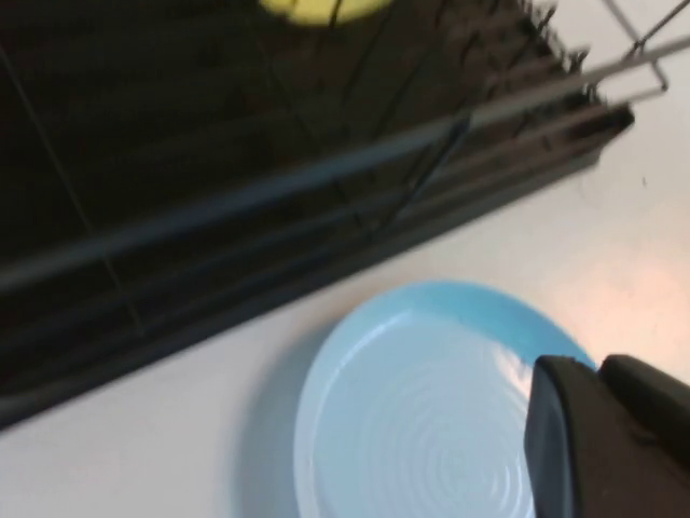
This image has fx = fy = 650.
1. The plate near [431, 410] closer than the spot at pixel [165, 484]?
No
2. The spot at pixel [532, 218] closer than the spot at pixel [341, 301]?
No
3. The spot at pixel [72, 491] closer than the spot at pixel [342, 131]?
Yes
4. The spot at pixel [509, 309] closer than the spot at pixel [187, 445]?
No
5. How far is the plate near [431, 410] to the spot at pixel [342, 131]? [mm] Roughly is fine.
166 millimetres
